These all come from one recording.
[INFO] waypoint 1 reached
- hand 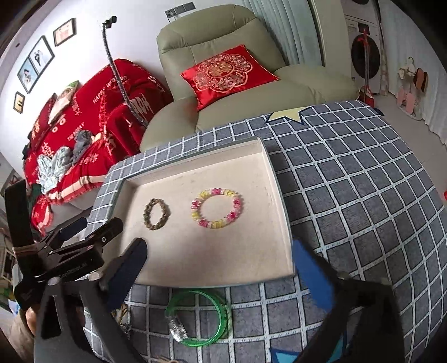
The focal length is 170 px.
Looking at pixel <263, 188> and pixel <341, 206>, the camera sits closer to pixel <341, 206>.
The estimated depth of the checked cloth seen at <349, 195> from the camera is 0.184 meters.
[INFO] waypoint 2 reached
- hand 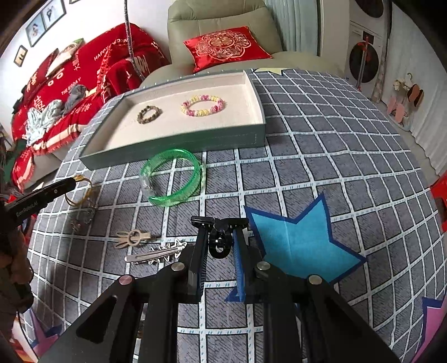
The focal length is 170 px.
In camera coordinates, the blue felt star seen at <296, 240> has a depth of 0.138 meters.
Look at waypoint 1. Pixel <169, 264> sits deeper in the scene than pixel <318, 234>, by 0.039 meters.
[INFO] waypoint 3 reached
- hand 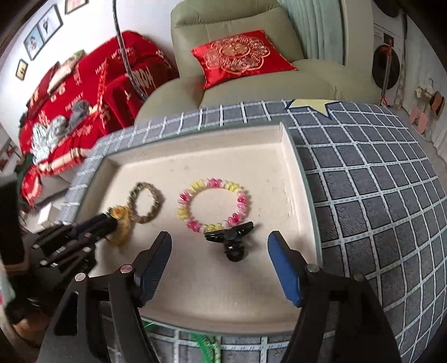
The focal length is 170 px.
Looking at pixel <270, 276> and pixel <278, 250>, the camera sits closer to pixel <278, 250>.
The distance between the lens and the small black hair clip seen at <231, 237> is 0.140 meters.
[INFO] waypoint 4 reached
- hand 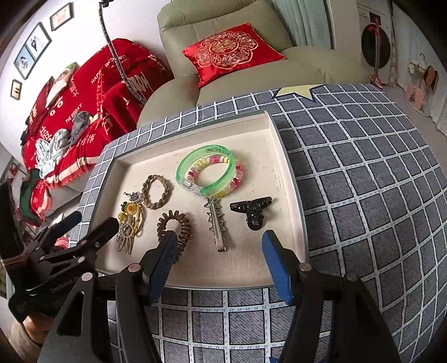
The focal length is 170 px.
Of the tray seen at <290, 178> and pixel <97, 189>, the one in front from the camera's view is the tray seen at <290, 178>.
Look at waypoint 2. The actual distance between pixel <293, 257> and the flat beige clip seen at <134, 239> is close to 0.154 meters.
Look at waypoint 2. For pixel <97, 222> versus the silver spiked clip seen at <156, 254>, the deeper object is pixel <97, 222>.
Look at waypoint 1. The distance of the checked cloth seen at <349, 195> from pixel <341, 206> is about 0.023 meters.
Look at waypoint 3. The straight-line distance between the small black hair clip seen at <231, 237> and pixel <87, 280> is 0.112 meters.
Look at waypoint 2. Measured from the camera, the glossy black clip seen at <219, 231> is 0.113 meters away.
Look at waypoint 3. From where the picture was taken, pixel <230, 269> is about 0.139 meters away.
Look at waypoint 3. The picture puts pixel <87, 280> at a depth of 0.062 meters.
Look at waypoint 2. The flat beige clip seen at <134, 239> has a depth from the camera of 0.158 meters.
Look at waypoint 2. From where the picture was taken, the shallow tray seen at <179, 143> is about 0.200 meters away.
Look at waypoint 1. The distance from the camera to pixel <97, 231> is 0.142 meters.
